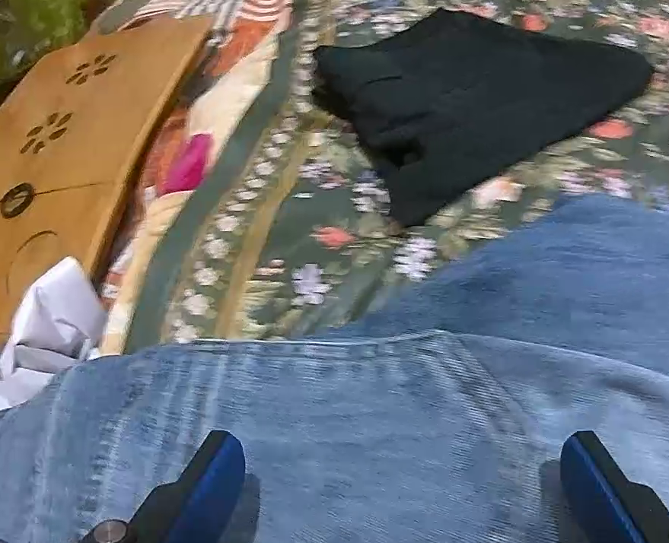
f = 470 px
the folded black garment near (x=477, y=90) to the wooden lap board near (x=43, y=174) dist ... 432 mm.
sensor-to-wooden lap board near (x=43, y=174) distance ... 424 mm.
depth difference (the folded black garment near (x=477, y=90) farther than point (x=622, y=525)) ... 273 mm.
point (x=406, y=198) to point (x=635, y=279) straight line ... 146 mm.
